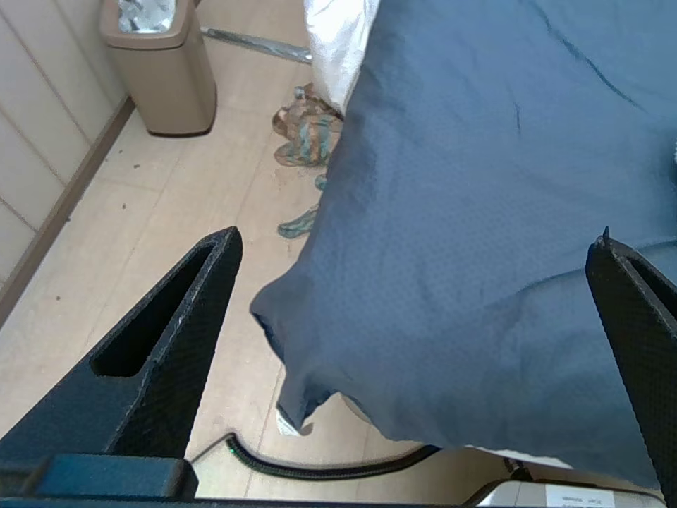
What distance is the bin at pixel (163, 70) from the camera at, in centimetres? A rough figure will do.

Approx. 107 cm.

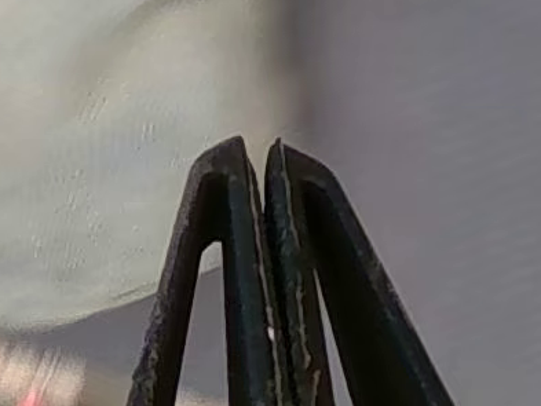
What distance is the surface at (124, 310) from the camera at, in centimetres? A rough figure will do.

Approx. 41 cm.

